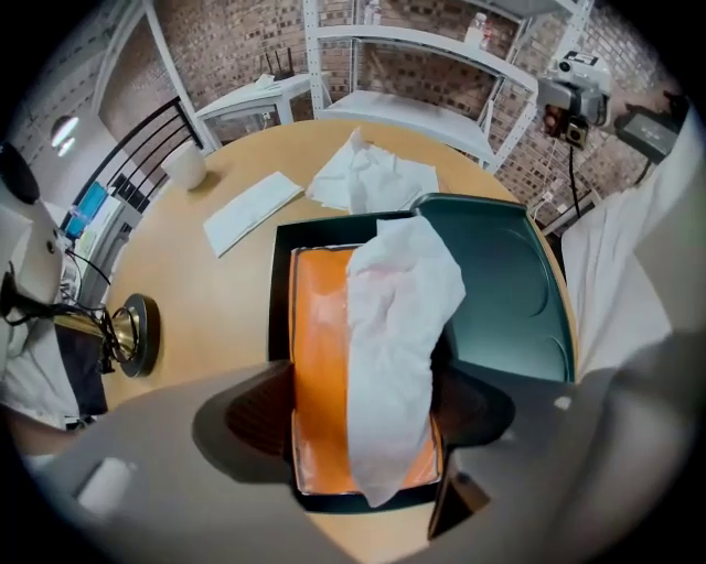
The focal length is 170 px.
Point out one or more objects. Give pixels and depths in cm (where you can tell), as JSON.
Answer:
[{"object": "white tissue", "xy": [396, 321]}, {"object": "white cup", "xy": [186, 165]}, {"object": "orange tissue pack", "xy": [321, 362], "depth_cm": 7.8}]

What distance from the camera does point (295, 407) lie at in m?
0.080

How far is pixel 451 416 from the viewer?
0.069 m

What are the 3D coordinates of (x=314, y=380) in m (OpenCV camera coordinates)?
(-0.022, 0.053, 0.078)

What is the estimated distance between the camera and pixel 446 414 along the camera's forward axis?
73 mm

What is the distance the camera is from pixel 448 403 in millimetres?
72

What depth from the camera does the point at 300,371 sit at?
0.260 ft

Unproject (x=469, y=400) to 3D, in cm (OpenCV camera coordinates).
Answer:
(5.0, 5.4, 5.6)

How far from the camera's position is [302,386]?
0.079 metres

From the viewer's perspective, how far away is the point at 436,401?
8.2cm

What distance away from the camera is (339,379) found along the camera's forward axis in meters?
0.076
